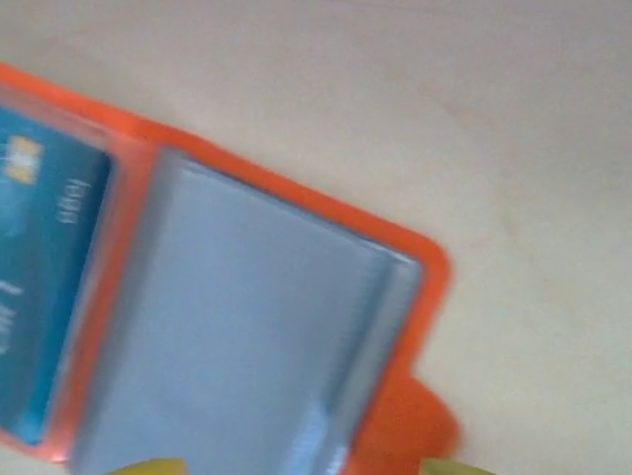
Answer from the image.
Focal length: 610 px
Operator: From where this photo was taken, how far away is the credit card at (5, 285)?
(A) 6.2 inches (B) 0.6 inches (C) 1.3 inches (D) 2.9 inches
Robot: A
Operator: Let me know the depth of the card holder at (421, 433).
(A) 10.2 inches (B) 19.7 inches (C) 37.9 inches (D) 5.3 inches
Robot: D
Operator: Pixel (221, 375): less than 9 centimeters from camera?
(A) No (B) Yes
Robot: A
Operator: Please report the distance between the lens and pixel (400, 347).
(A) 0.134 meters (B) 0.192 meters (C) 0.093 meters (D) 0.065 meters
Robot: A
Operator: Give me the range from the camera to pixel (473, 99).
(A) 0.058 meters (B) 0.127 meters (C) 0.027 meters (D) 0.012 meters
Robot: B
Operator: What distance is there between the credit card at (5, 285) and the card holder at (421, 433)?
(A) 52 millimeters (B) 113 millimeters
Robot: B
